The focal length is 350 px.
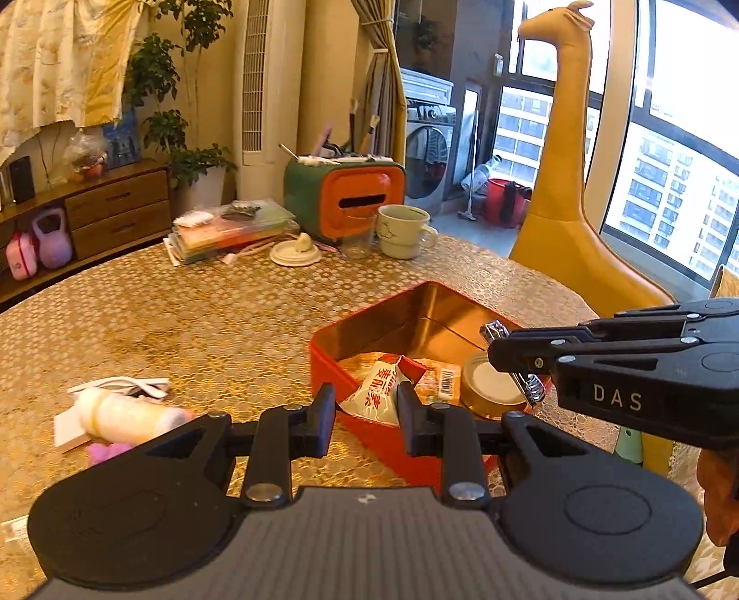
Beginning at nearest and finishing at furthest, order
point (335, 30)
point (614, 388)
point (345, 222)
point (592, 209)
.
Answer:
point (614, 388) → point (345, 222) → point (592, 209) → point (335, 30)

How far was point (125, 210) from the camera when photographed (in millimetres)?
1219

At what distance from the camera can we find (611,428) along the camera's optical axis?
0.985ft

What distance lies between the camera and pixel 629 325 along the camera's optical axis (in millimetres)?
140

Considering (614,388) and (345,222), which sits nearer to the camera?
(614,388)

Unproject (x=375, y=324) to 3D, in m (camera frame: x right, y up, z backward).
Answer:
(0.010, -0.018, -0.365)

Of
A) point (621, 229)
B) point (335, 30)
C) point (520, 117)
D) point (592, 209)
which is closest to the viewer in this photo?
point (592, 209)

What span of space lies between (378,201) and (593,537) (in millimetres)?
614

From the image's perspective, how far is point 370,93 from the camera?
1350 mm

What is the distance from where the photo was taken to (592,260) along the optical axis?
2.716ft

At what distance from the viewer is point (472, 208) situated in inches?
103.81

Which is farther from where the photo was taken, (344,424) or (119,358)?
(119,358)

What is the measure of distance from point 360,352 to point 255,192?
157.1 centimetres

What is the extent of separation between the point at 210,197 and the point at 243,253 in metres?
1.228

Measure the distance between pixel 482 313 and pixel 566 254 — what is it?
2.312ft

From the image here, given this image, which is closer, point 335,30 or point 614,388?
point 614,388

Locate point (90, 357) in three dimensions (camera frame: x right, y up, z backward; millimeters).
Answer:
(-337, -61, -322)

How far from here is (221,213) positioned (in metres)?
0.546

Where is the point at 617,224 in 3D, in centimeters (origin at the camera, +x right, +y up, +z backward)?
(203.9, 67.3, -219.3)

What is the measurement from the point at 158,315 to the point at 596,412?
472mm

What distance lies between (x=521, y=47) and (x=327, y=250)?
9.256 feet

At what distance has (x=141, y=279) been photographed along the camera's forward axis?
47.5 cm

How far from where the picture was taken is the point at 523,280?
1.873ft
